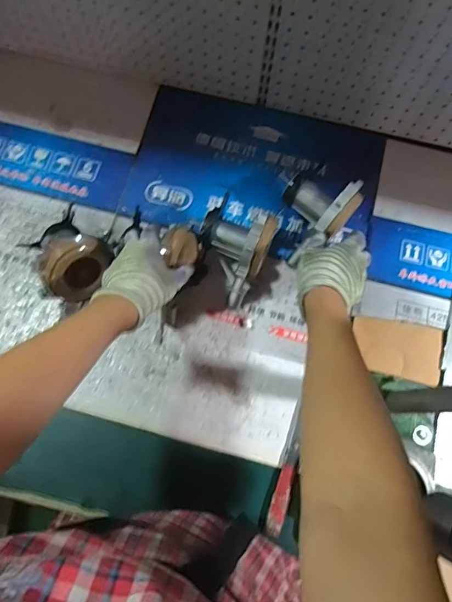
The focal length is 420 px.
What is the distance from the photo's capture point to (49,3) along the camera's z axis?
65.6cm

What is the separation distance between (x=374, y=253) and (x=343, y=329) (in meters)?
0.34

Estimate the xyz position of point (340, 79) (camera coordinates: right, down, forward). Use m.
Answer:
(0.186, -0.360, 0.676)

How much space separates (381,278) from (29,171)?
0.63m

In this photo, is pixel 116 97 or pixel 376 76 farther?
pixel 116 97

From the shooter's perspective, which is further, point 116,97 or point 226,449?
point 116,97

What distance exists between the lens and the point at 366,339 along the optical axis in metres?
0.67

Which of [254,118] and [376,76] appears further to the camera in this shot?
[254,118]

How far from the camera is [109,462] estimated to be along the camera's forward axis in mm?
619

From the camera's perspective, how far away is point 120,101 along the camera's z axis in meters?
0.77

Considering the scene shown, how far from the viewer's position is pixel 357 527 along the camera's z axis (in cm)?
26.2

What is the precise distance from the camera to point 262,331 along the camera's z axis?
2.185 feet

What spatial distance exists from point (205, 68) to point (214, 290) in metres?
0.38

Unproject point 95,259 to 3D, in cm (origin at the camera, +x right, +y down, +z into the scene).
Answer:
(-18.3, -5.9, 58.2)

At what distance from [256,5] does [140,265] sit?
1.350 feet

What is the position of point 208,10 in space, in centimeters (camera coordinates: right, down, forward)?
(-2.6, -43.0, 61.5)

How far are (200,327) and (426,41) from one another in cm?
52.5

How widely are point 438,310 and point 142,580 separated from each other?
621mm

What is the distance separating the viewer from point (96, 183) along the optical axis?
2.374 ft

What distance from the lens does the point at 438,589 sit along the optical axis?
0.24m

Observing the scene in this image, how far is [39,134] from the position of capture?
744mm
